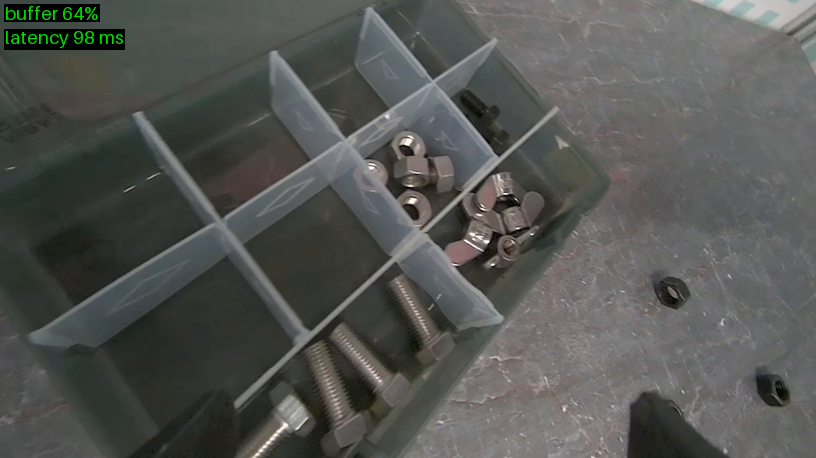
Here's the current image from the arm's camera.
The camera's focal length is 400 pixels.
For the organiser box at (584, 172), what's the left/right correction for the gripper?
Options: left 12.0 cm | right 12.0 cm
right 12.0 cm
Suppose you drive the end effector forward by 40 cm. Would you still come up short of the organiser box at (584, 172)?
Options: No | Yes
No
